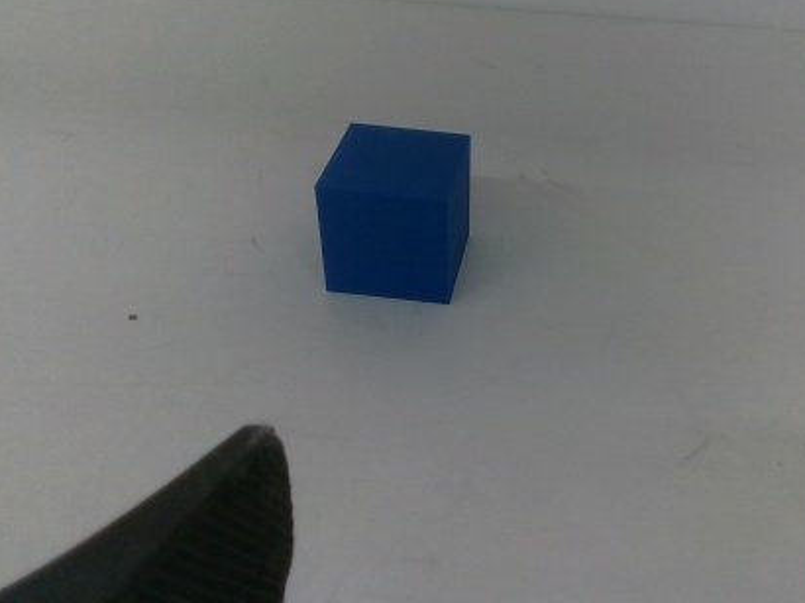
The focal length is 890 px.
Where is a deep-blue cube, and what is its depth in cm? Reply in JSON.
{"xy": [391, 187], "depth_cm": 34.0}
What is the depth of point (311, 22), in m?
0.587
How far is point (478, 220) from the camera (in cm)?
41.7
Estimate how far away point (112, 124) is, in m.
0.462
